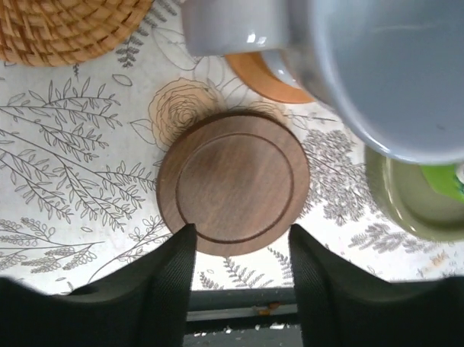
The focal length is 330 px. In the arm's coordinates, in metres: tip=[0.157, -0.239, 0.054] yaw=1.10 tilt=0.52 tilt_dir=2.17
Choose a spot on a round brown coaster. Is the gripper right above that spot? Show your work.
Round brown coaster: at (234, 171)
Going straight down, the gripper lands at: (224, 189)
Error right in the image ≈ 0.006 m
Error up in the image ≈ 0.010 m
Image right, in the arm's axes = (cos(yaw), sin(yaw)) = (cos(1.10), sin(1.10)) = (0.454, 0.891)
Image up, in the arm's axes = (-sin(yaw), cos(yaw)) = (-0.891, 0.454)
Move = error right × image right + error up × image up = 0.006 × (0.454, 0.891) + 0.010 × (-0.891, 0.454) = (-0.006, 0.010) m
Goal = tip + move = (0.157, -0.239) + (-0.006, 0.010) = (0.151, -0.229) m
Length of the move = √((-0.006)² + 0.010²) = 0.012 m
Lined up (within 0.02 m)? 0.012 < 0.02, so yes
